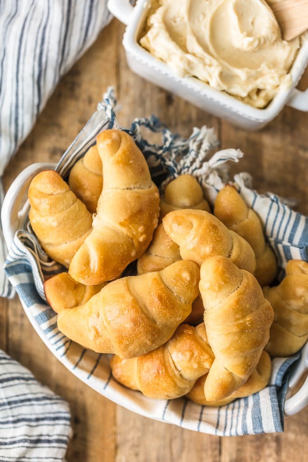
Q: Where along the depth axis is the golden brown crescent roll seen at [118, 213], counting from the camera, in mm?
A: 508 mm
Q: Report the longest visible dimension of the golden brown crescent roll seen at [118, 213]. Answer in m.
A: 0.105 m
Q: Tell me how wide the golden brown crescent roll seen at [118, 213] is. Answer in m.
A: 0.044 m
